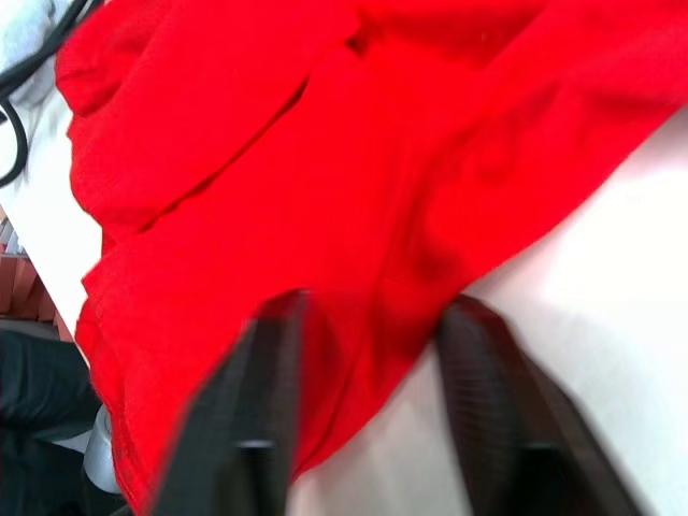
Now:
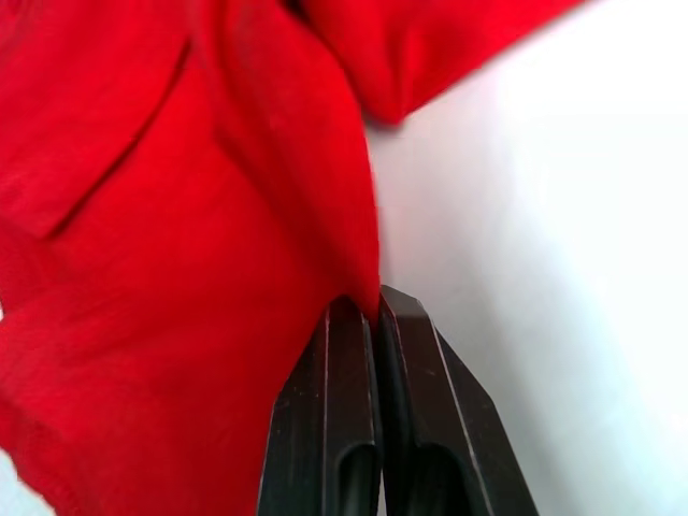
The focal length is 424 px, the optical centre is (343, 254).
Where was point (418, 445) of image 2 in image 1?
on the gripper
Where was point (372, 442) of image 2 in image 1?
on the gripper
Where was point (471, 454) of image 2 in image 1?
on the gripper
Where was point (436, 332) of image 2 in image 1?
on the gripper
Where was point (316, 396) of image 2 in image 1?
on the gripper
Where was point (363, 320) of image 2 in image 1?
on the gripper
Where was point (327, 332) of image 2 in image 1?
on the gripper
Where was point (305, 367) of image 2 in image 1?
on the gripper
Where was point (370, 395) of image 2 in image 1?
on the gripper
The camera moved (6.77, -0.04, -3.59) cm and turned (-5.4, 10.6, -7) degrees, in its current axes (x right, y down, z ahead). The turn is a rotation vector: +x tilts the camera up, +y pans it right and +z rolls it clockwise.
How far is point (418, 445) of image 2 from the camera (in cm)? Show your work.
Match in image 1: it moves with the camera, so can't triangulate
Estimated depth ≈ 5.6 cm
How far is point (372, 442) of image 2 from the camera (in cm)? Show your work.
Match in image 1: it moves with the camera, so can't triangulate
Estimated depth ≈ 5.5 cm
